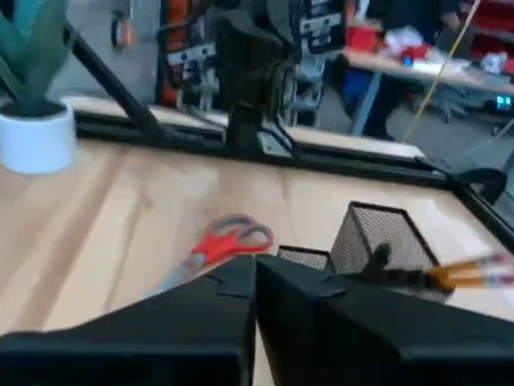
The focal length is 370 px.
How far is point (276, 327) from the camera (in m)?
0.082
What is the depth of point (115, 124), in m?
0.598
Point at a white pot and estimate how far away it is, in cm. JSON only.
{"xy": [35, 140], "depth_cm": 45.5}
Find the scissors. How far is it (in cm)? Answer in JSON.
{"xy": [236, 236], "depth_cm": 40.8}
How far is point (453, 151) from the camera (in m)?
2.905
